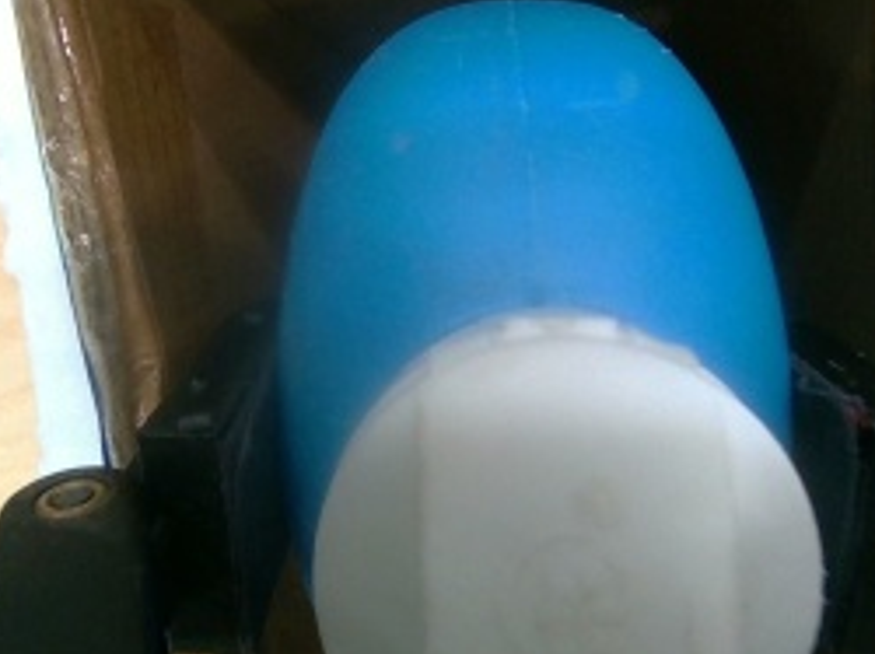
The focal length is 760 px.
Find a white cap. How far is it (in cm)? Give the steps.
Pixel: (568, 568)
Edges: (323, 517), (810, 517)
Apparent span = 810 - 323 = 487 px
Physical span ≈ 3.7 cm
Depth = focal length * physical span / apparent span = 760 * 3.7 / 487 = 5.8 cm
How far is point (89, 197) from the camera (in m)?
0.082
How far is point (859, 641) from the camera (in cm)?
7.4
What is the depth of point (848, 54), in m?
0.106
